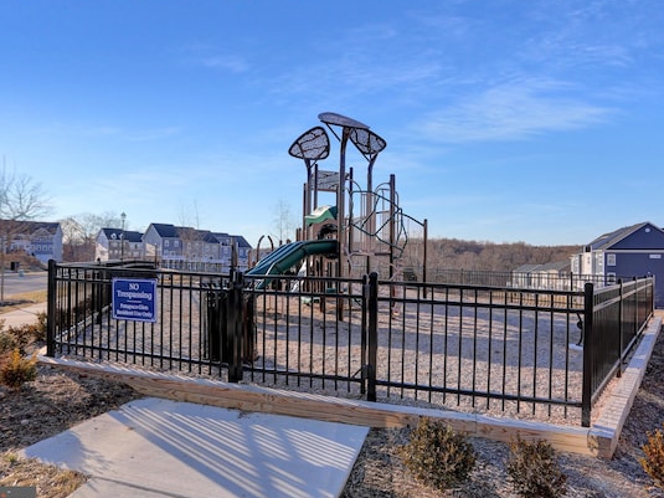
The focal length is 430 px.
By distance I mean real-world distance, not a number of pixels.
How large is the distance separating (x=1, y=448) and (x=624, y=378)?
6264 mm

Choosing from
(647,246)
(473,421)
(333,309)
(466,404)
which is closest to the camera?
(473,421)

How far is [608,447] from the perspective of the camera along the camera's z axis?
11.2 feet

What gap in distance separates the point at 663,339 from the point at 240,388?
29.9 feet

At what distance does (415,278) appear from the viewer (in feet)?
64.5

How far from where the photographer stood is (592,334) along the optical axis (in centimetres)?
382

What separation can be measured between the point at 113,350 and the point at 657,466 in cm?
557

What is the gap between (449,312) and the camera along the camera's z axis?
1108 cm

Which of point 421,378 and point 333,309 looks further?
point 333,309

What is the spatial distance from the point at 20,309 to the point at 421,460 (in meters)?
14.1

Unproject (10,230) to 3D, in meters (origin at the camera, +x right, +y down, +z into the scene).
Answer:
(-14.94, -0.87, 20.75)

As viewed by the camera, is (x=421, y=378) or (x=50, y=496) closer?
(x=50, y=496)

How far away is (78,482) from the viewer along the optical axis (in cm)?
313

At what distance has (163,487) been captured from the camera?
3088 millimetres

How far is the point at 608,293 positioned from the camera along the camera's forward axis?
472 centimetres

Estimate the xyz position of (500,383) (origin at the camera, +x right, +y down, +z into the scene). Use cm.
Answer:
(208, 165, 526)

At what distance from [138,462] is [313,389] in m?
1.82

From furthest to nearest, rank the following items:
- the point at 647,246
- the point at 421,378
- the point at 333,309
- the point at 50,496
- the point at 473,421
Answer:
the point at 647,246, the point at 333,309, the point at 421,378, the point at 473,421, the point at 50,496

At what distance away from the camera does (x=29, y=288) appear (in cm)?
2232

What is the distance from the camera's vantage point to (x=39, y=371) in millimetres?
5354

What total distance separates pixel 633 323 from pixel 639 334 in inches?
41.5

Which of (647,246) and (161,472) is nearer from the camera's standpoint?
(161,472)

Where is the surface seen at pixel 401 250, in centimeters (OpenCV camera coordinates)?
(192, 3, 1184)
